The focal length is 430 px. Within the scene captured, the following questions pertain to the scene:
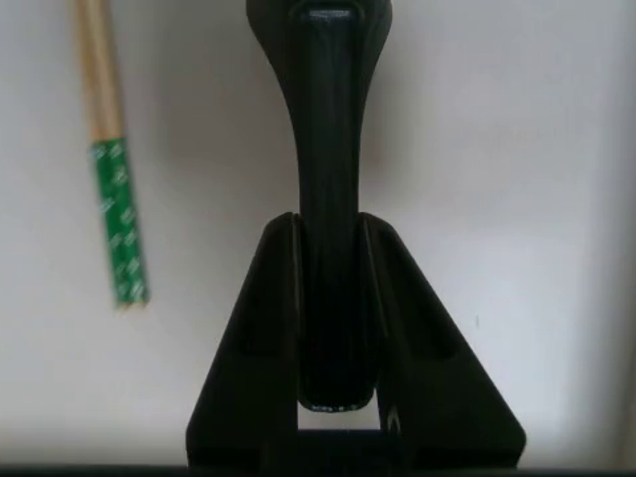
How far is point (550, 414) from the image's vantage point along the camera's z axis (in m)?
0.205

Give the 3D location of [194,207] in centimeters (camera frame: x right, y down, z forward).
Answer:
(-5.2, -1.3, 17.8)

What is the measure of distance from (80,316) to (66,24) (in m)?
0.121

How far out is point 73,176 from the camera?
0.563ft

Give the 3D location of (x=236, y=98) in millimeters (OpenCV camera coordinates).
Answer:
(-31, -54, 164)

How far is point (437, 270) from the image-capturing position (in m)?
0.189

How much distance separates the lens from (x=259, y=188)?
6.93 inches

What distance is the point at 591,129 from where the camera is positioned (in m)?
0.172

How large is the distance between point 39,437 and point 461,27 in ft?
0.846

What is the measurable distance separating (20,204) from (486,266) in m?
0.198

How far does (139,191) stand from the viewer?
0.578 feet

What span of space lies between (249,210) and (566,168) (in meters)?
0.128

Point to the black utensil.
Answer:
(325, 146)

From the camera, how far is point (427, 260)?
0.614 feet

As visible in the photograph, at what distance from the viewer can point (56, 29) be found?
15.1 cm
